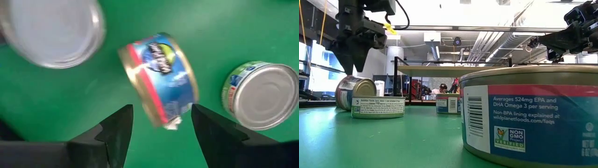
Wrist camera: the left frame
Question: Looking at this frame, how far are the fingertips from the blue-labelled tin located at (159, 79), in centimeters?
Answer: 2.5 centimeters, roughly.

